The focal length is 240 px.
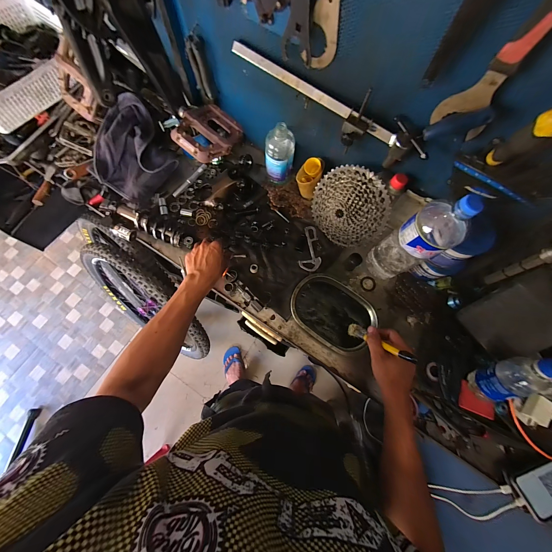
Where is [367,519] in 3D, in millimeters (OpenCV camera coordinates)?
(87, 232, 231)

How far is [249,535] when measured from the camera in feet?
0.608

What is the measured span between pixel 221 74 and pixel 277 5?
0.839 feet

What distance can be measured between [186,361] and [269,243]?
3.356 ft

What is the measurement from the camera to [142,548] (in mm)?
160

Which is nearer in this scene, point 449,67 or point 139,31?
point 139,31

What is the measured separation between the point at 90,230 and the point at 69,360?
0.778 metres

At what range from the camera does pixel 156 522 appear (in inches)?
6.90

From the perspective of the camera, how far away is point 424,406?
1.815ft

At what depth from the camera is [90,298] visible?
143.6cm

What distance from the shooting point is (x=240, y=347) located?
1.369 metres

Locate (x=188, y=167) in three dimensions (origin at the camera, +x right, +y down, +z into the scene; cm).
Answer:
(-26.0, -32.2, 72.0)

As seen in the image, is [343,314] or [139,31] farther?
[343,314]

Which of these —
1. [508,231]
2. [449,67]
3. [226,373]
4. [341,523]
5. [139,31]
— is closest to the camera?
[341,523]

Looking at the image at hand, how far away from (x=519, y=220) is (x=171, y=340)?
68.5 centimetres

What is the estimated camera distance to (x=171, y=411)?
1261mm

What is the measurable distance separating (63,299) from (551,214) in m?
1.995

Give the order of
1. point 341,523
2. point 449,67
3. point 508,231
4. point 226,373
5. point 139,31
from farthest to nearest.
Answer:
1. point 226,373
2. point 508,231
3. point 449,67
4. point 139,31
5. point 341,523

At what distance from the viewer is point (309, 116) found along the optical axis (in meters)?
0.561

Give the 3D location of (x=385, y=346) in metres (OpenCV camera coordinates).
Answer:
(0.210, 0.135, 0.467)

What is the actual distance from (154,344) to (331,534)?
13.07 inches

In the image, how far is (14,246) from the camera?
4.883ft

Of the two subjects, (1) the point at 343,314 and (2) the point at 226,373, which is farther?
(2) the point at 226,373
